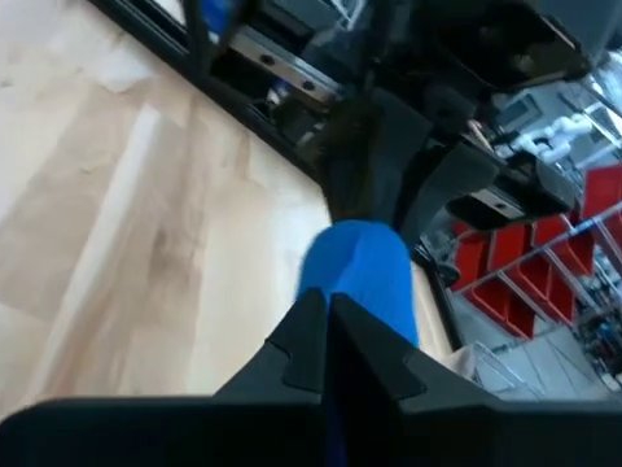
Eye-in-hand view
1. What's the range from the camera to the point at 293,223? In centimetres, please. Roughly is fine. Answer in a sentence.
Relative to the camera, the point at 293,223 sits at a depth of 48 cm.
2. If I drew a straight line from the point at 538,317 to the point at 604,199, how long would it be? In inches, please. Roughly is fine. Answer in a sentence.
The direct distance between the point at 538,317 and the point at 604,199 works out to 46 in.
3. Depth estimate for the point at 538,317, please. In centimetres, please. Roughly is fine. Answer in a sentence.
From the lens, the point at 538,317 is about 346 cm away.
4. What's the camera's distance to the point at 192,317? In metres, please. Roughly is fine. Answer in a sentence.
The distance from the camera to the point at 192,317 is 0.29 m.
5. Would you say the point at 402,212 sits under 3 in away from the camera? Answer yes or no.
no
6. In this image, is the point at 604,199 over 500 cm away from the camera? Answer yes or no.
no
